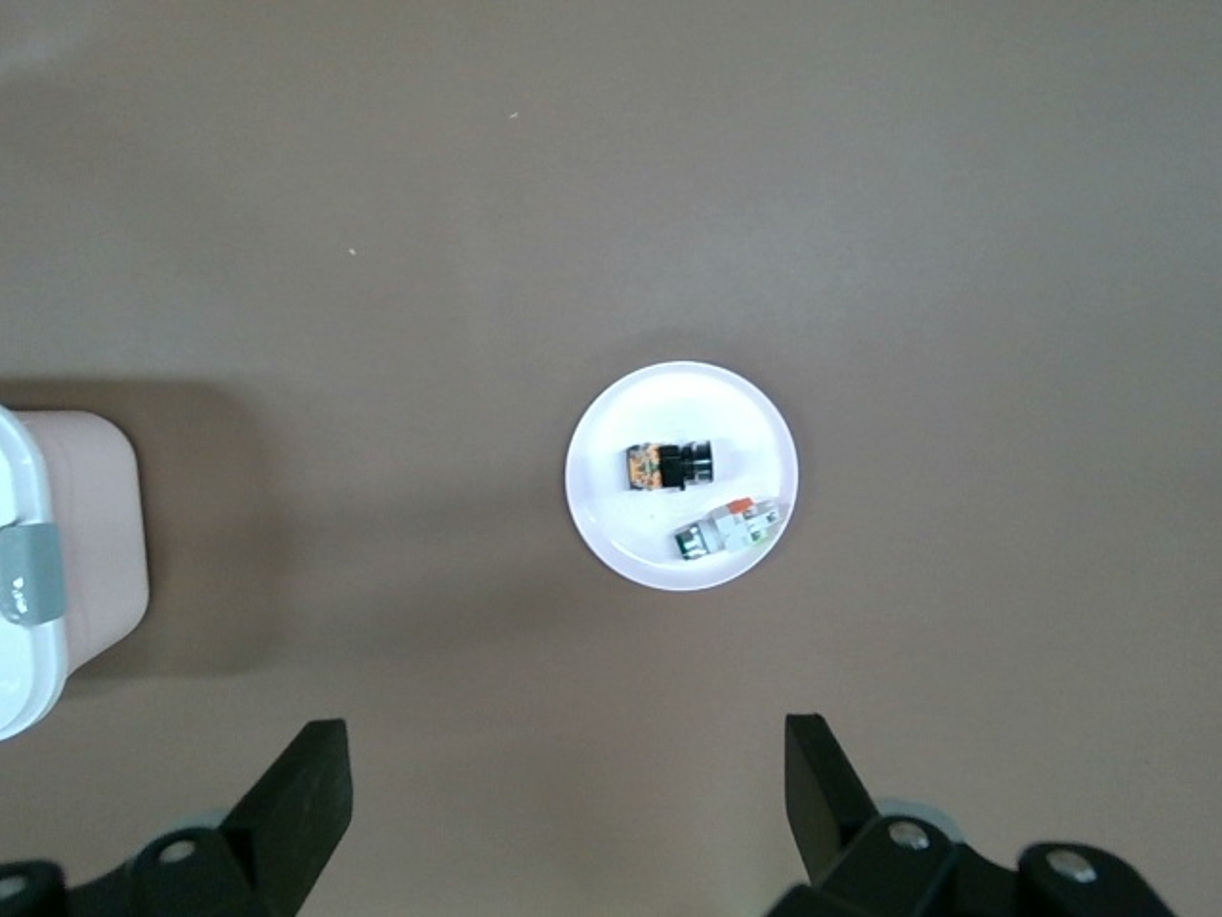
The pink plate is roughly 186 mm across.
